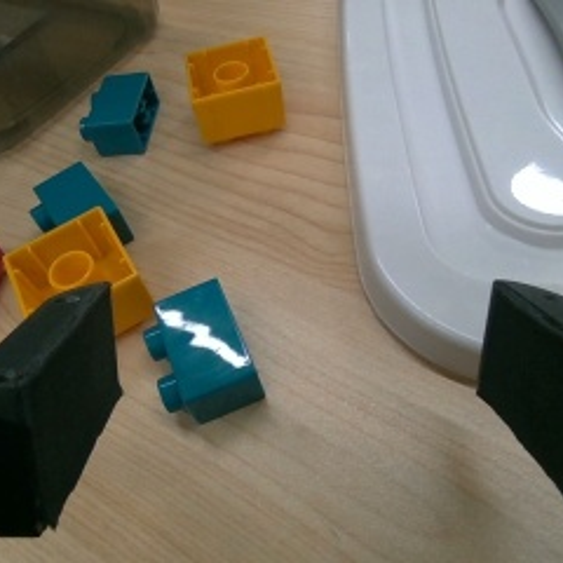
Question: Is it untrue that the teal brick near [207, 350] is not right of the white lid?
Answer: No.

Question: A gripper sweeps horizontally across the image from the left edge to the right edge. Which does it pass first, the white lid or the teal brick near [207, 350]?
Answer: The teal brick.

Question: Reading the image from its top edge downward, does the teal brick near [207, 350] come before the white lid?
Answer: No.

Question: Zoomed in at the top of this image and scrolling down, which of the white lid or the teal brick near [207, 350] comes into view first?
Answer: The white lid.

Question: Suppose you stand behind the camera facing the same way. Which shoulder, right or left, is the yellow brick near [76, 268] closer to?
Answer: Left.

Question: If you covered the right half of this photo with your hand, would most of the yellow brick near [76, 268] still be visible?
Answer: Yes.

